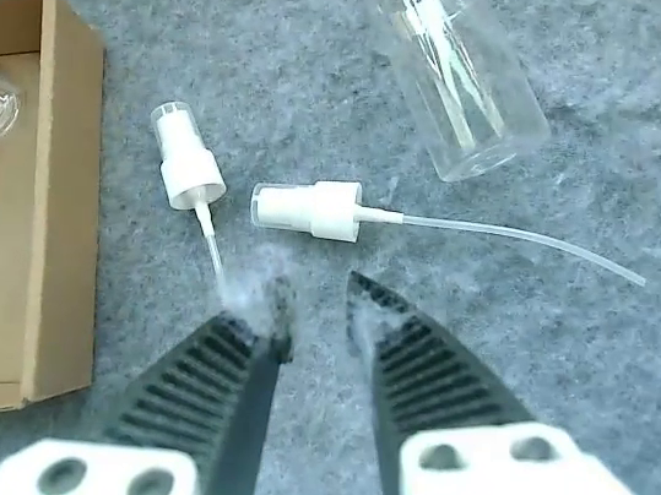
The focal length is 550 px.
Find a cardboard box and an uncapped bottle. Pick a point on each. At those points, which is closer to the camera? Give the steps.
Cardboard box: pixel (60, 221), depth ≈ 20.4 cm
Uncapped bottle: pixel (458, 79), depth ≈ 22.5 cm
Depths: 20.4 < 22.5
Closer: cardboard box
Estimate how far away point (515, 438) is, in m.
0.079
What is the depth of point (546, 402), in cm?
20.0
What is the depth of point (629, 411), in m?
0.195
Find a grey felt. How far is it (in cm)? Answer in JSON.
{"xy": [608, 404], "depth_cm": 19.7}
